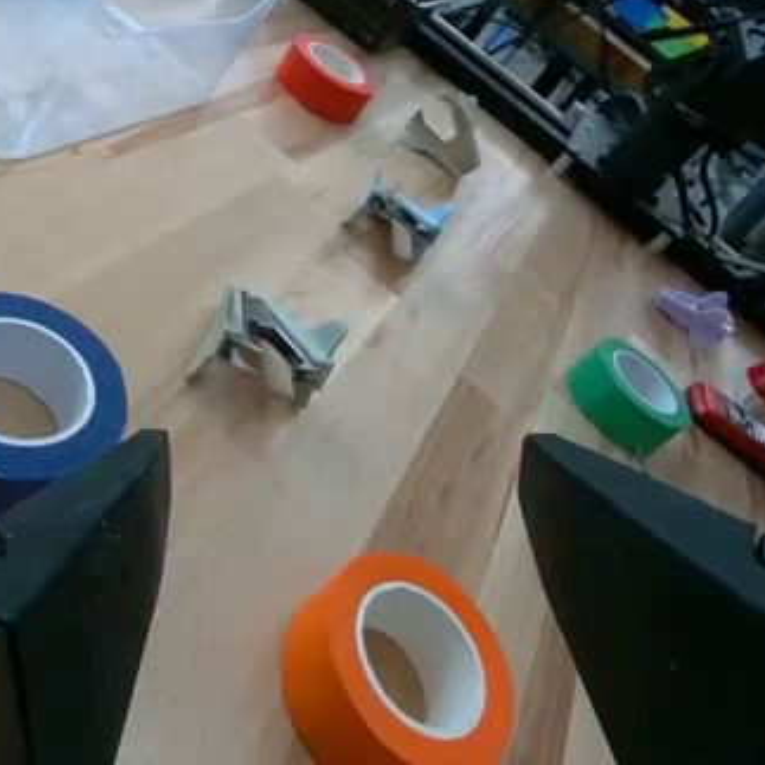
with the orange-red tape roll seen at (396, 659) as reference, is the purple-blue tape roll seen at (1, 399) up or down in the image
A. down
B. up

B

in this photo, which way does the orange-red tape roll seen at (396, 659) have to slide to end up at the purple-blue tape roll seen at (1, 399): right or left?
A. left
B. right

A

